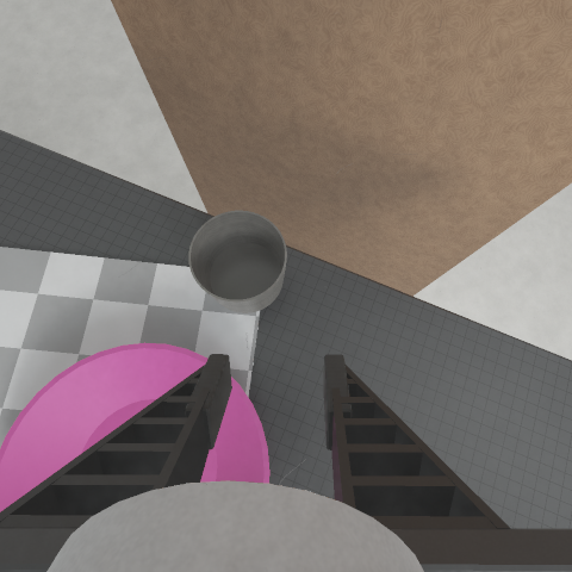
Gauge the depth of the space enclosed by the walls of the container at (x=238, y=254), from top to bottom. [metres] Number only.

0.041

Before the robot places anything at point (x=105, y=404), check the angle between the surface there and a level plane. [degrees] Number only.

30

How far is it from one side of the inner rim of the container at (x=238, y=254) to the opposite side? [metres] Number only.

0.052

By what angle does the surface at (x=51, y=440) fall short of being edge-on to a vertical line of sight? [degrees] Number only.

51

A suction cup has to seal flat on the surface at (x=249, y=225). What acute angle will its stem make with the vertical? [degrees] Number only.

87

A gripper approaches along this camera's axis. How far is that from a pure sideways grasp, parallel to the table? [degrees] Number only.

74

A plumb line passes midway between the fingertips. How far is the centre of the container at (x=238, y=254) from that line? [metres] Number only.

0.071

